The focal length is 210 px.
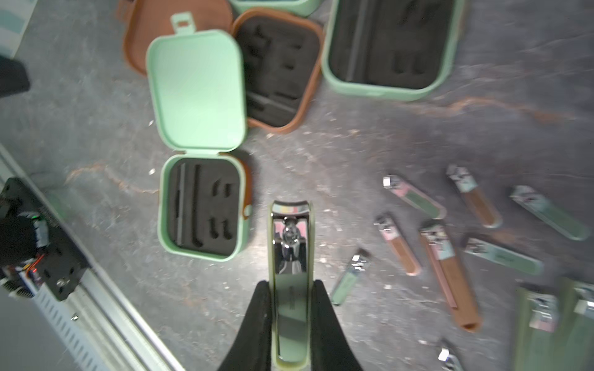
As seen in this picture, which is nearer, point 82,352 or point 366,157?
point 366,157

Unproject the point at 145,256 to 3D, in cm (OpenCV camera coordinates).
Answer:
(-19.2, 9.3, 27.2)

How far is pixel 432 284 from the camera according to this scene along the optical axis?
193mm

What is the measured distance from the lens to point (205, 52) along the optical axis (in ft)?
0.691

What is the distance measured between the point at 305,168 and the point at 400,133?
9.8cm

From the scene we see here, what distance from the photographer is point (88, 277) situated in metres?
0.297

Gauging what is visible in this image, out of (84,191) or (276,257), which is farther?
(84,191)

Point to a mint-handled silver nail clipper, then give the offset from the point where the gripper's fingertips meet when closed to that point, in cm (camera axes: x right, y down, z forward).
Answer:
(291, 231), offset (-0.1, -3.1, -0.9)

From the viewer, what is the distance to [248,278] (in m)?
0.238

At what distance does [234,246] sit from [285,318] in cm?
15.1

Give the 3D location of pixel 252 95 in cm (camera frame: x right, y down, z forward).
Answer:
(-4.3, -8.5, 22.6)

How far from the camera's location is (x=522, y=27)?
181mm

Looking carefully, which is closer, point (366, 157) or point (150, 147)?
point (366, 157)

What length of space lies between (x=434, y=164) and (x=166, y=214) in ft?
0.965

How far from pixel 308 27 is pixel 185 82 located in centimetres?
14.0

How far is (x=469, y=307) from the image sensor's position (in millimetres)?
179

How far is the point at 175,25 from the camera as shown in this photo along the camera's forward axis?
0.203 m

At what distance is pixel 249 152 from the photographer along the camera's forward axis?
0.241 m
